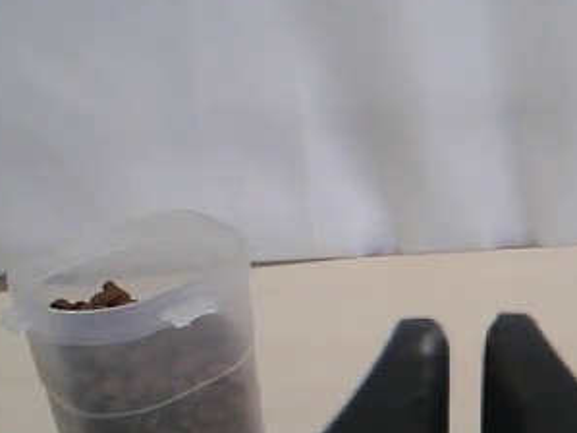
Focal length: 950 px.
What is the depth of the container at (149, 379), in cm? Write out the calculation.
Physical size ~ 7.8 cm
Edge pixels: (56, 426), (254, 350)
Size in the image = sqrt((254 - 56)**2 + (426 - 350)**2) = 212 px
Depth = focal length * physical size / size in the image = 950 * 7.8 / 212 = 35.0 cm
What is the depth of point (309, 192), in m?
0.74
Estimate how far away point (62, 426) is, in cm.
36.7
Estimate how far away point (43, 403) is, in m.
0.59
